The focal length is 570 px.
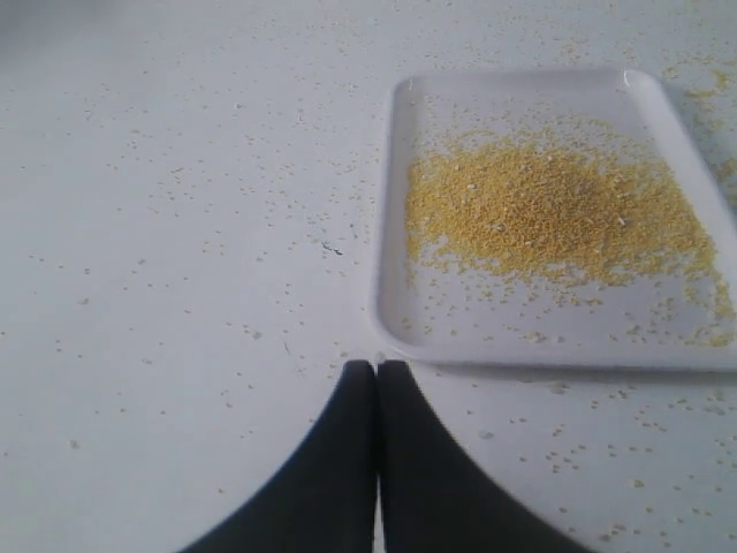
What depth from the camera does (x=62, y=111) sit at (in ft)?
1.48

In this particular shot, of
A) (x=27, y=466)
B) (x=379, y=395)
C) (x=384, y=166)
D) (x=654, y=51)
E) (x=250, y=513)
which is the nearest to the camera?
(x=250, y=513)

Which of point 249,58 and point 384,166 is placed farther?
point 249,58

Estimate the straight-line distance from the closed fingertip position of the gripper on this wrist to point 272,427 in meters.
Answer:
0.14

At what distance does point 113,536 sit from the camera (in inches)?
8.67

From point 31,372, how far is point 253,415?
11.4cm

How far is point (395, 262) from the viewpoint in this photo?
309mm

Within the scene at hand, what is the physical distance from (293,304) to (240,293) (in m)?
0.03

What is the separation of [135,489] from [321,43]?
1.298ft

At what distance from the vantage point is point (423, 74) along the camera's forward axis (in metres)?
0.43

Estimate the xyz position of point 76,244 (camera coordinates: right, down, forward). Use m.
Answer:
(-0.172, -0.004, 0.338)

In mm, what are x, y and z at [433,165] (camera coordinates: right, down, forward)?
(43, -55, 367)

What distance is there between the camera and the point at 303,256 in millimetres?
320

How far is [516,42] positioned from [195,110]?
270 mm

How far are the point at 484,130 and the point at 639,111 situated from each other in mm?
108

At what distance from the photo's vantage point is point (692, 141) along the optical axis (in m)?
0.35

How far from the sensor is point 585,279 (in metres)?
0.29

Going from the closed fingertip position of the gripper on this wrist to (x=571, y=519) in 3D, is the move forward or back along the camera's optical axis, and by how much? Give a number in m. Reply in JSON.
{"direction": "forward", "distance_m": 0.096}

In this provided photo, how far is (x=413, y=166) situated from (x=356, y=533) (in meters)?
0.32

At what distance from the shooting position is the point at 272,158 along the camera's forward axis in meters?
0.39

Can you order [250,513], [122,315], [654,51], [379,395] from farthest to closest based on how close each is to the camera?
[654,51], [122,315], [379,395], [250,513]

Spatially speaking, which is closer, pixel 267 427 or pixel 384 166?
pixel 267 427

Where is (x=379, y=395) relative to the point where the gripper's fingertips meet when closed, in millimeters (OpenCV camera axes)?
(0, -7, -21)

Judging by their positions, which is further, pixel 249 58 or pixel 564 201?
pixel 249 58

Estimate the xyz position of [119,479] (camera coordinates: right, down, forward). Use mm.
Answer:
(-102, 94, 236)

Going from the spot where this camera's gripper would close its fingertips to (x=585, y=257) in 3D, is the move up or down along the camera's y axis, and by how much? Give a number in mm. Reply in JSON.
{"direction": "up", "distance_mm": 28}

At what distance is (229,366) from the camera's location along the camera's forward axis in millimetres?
271
